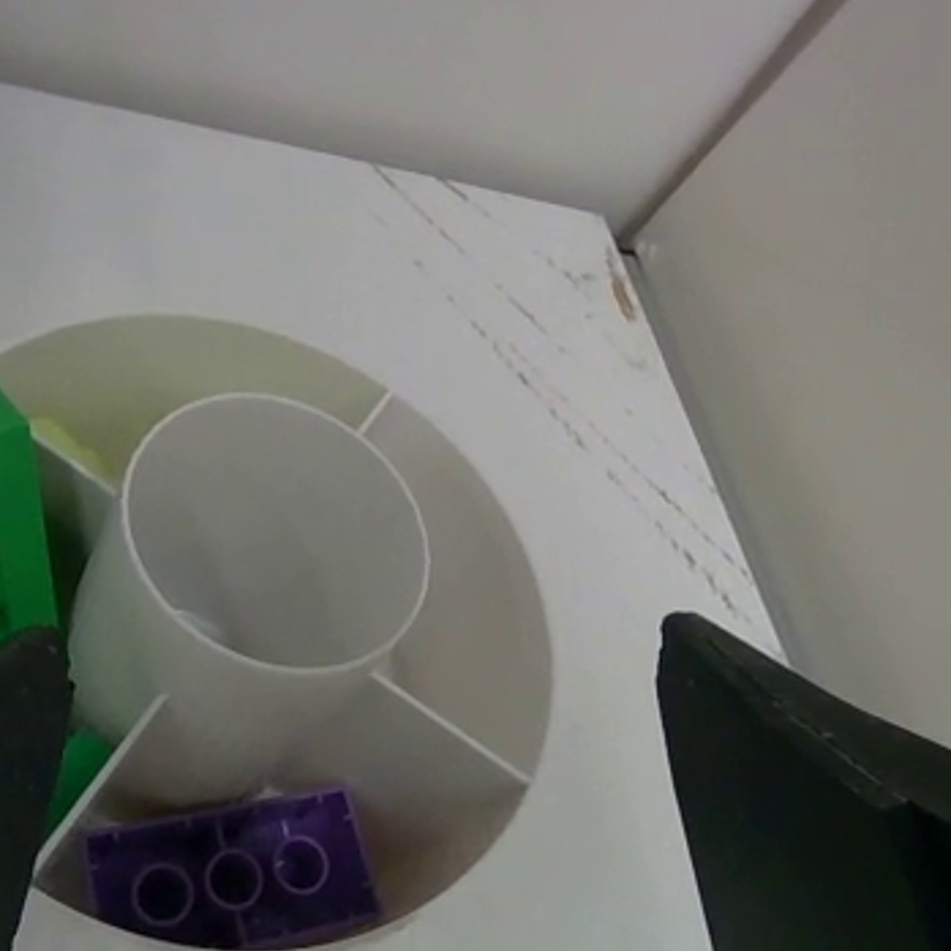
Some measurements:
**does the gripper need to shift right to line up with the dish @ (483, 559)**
yes

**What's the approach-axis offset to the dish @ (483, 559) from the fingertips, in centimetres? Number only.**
8.1

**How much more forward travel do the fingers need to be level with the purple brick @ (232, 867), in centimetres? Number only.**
0.9

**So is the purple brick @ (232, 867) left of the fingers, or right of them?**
left

